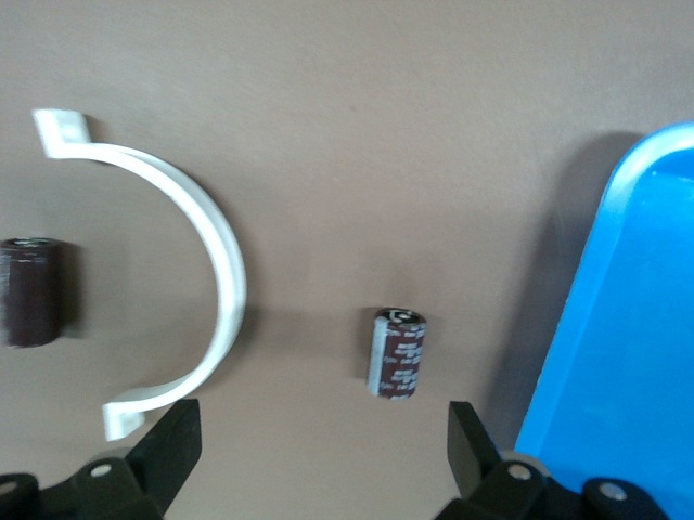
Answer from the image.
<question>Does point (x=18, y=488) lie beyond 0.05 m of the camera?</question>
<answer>Yes.</answer>
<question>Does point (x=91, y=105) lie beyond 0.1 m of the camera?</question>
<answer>Yes.</answer>
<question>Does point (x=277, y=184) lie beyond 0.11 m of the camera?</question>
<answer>Yes.</answer>
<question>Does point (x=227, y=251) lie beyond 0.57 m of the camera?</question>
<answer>No.</answer>
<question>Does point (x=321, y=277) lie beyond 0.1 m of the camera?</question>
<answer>Yes.</answer>
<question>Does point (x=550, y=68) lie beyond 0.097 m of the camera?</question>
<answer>Yes.</answer>
